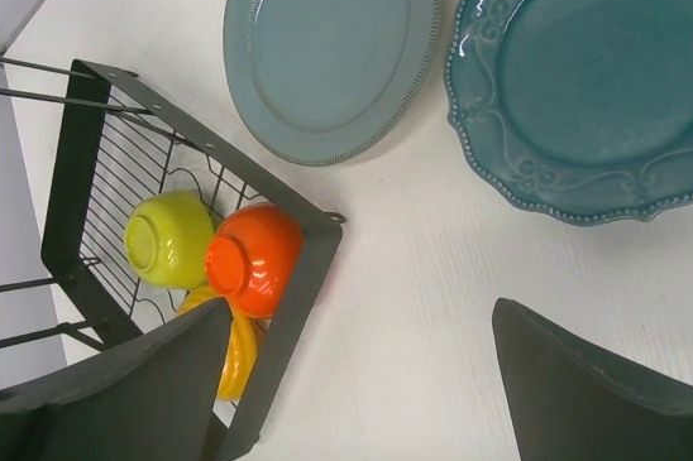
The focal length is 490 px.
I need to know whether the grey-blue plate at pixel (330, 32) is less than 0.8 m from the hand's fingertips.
Yes.
